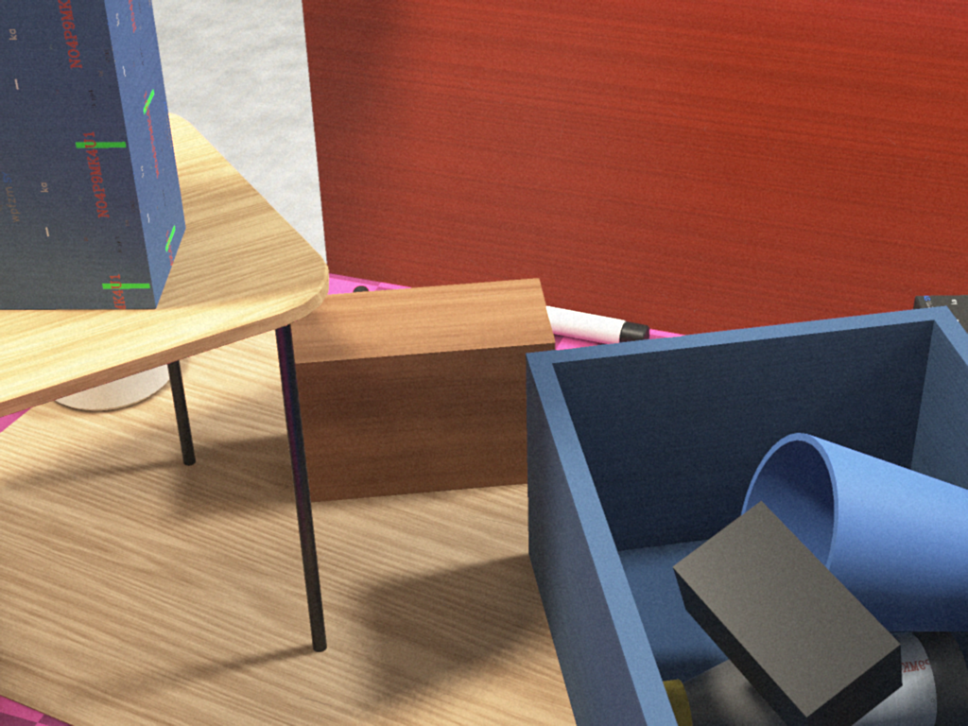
What is the depth value of the block at (788, 623)? Approx. 58 centimetres.
How far does the point at (754, 400) sit from the block at (788, 623)? Approx. 19 centimetres.
Report the depth value at the cup at (875, 529). Approx. 63 centimetres.
Distance, the cup at (875, 529) to the point at (700, 668)? Approx. 13 centimetres.
Which has the larger depth value, the point at (845, 493) or the point at (589, 419)? The point at (589, 419).
